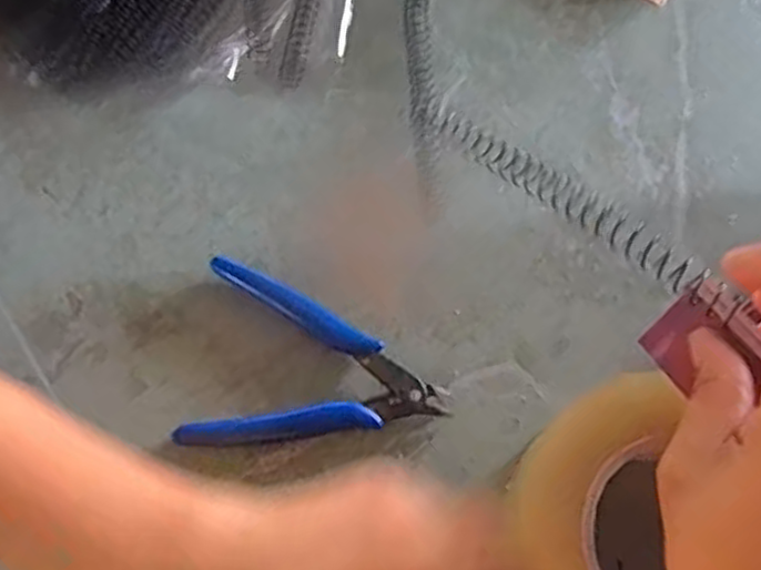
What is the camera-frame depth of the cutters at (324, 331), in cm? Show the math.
Opposite edges: (211, 261), (447, 414)
True span across the line of sight: about 13.1 cm
Span in pixels = sqrt((447 - 211)^2 + (414 - 261)^2) = 281 px
Focal length: about 800 px
Distance = focal length * true span / span in pixels = 800 * 13.1 / 281 = 37.3 cm
